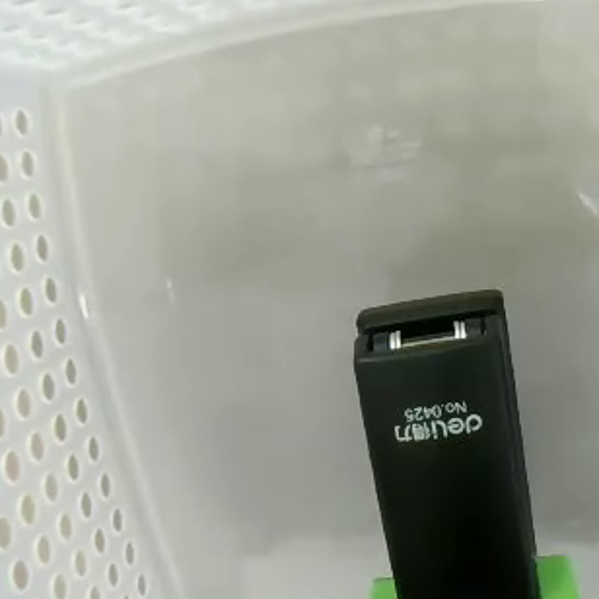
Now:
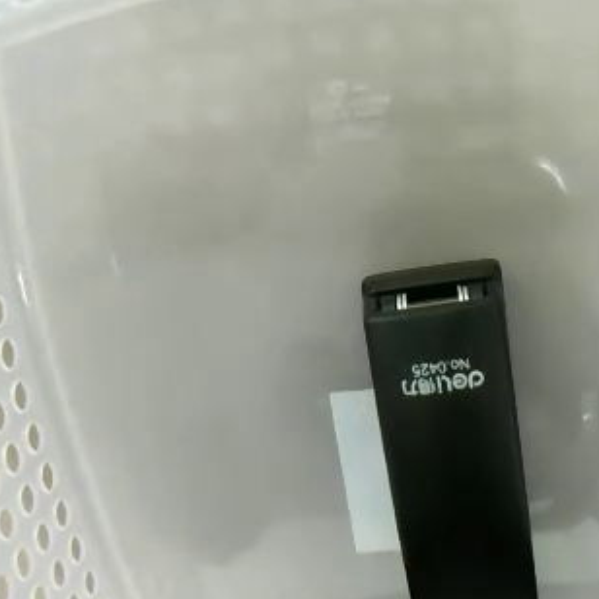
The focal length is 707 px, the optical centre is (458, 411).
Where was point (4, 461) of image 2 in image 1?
[66, 470]
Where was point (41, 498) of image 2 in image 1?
[99, 505]
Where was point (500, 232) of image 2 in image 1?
[523, 265]
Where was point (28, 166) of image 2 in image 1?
[89, 201]
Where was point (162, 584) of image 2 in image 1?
[209, 588]
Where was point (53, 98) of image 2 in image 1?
[112, 139]
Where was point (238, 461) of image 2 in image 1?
[282, 474]
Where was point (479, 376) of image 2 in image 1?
moved
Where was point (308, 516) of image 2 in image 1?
[346, 525]
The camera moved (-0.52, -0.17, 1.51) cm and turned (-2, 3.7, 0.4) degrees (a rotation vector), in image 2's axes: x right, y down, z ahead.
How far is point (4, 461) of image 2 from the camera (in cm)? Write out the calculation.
Match in image 1: (66, 470)
Lens distortion: too large to triangulate
Estimated depth: about 15.1 cm
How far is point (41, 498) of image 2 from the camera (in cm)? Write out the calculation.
Match in image 1: (99, 505)
Lens distortion: too large to triangulate
Estimated depth: about 16.5 cm
